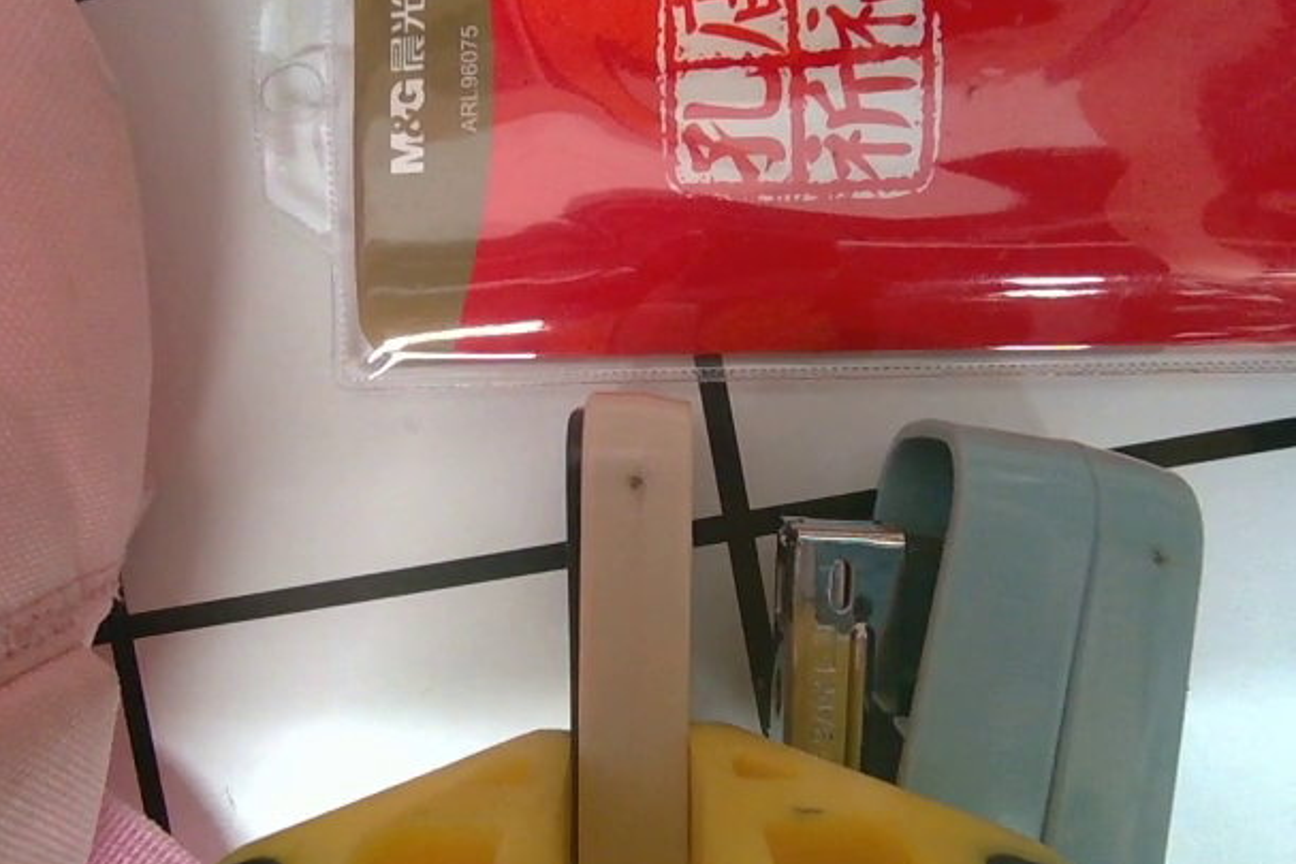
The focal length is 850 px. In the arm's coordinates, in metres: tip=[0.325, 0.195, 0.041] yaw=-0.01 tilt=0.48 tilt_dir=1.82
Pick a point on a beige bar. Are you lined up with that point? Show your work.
Beige bar: pixel (633, 560)
Going straight down, the gripper lands at: (630, 772)
Offset right in the image: about 0.002 m
Offset up in the image: about 0.025 m
Image right, in the arm's axes = (cos(yaw), sin(yaw)) = (cos(-0.01), sin(-0.01)) = (1.000, -0.010)
Image up, in the arm's axes = (-sin(yaw), cos(yaw)) = (0.010, 1.000)
Move = offset right * image right + offset up * image up = 0.002 * (1.000, -0.010) + 0.025 * (0.010, 1.000) = (0.002, 0.025) m
Target = tip + move = (0.325, 0.195) + (0.002, 0.025) = (0.327, 0.220) m
Distance to move = sqrt(0.002^2 + 0.025^2) = 0.025 m
Lined up (within 0.02 m)? 0.025 >= 0.02, so no
